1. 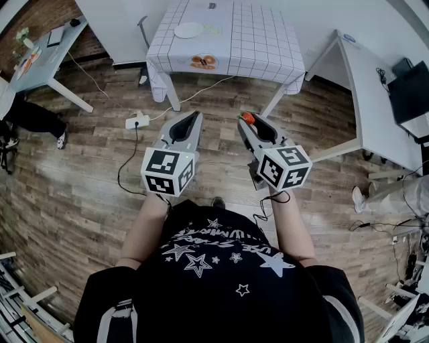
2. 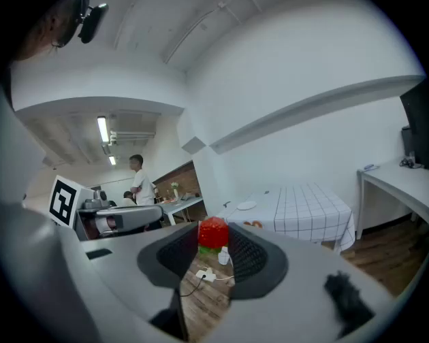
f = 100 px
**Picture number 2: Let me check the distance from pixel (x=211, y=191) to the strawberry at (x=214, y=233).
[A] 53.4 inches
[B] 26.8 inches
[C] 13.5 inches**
[A]

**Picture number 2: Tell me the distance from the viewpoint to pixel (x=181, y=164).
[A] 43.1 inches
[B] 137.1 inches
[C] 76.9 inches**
[C]

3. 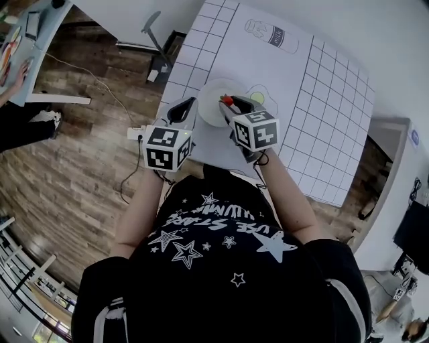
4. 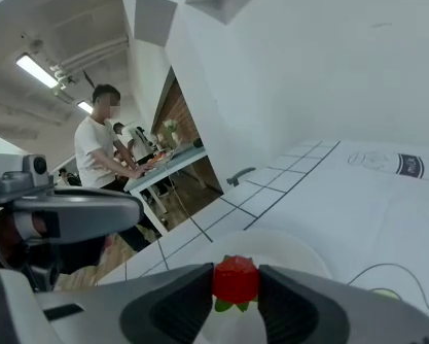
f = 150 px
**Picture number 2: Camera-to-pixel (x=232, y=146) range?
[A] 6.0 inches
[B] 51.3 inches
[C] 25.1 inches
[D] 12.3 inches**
[B]

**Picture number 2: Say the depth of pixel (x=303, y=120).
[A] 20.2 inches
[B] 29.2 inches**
[B]

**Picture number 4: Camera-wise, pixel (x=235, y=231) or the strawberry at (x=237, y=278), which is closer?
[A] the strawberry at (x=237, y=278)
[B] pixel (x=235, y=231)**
[A]

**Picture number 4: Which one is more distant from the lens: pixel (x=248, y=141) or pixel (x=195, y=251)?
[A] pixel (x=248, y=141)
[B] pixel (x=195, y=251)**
[A]

